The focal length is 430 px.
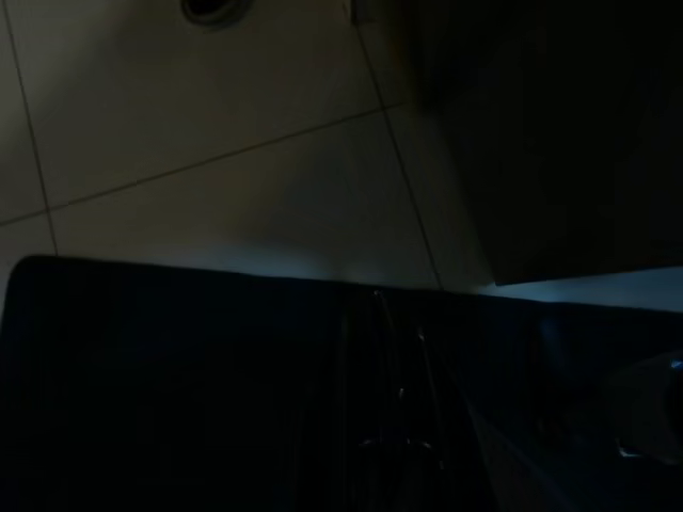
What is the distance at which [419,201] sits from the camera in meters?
0.669

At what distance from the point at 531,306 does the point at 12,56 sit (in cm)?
102.0

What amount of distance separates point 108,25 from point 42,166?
305 mm

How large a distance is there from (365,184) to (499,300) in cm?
27.4

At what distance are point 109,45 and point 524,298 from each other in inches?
34.14

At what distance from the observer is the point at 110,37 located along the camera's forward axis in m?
0.787

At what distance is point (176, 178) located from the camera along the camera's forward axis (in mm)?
717

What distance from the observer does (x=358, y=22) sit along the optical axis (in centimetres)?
72.3

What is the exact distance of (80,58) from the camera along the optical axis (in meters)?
0.780

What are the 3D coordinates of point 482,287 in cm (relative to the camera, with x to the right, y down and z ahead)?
(21.0, 4.5, 64.4)

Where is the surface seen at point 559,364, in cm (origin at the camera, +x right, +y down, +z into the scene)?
(31.3, 15.6, 61.4)

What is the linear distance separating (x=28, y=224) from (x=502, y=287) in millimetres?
774

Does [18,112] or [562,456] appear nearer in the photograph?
[562,456]

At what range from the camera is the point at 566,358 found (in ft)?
2.017

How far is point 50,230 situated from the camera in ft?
2.265

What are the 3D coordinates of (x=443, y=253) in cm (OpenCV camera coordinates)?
(15.2, -0.7, 65.5)

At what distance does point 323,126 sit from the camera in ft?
2.300

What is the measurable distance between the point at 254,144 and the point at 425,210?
1.009 feet

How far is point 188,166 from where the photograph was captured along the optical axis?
28.38 inches

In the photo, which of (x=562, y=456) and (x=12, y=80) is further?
(x=12, y=80)
